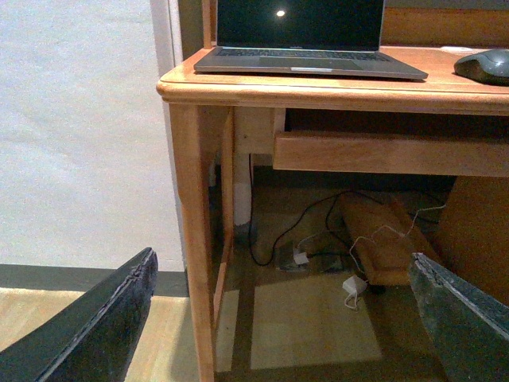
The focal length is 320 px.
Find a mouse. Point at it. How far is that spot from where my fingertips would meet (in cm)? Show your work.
Where the fingertips would meet: at (281, 262), depth ≈ 10.2 cm
Mouse: at (486, 66), depth ≈ 39.7 cm
Ahead = object depth - fingertip depth = 39.7 - 10.2 = 29.5 cm
Right of the fingertips ≈ 28.4 cm
Down from the fingertips ≈ -18.4 cm
Distance = √(ahead² + right² + down²) = √(29.5² + 28.4² + (-18.4)²) = 44.9 cm
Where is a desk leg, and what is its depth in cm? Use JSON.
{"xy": [196, 239], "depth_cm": 50.5}
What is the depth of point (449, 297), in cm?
8.2
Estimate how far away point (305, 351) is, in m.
0.857
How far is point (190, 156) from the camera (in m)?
0.424
